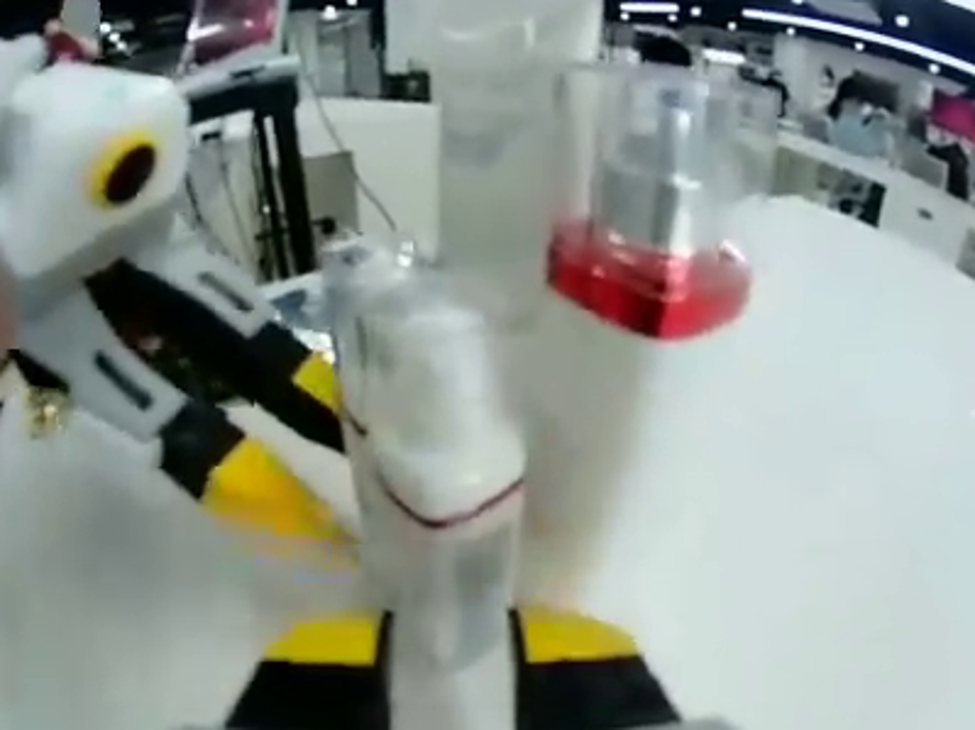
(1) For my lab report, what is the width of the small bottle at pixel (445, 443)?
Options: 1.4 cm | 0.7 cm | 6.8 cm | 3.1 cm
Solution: 3.1 cm
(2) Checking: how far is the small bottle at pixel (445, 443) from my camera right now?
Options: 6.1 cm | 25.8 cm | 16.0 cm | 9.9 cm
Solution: 9.9 cm
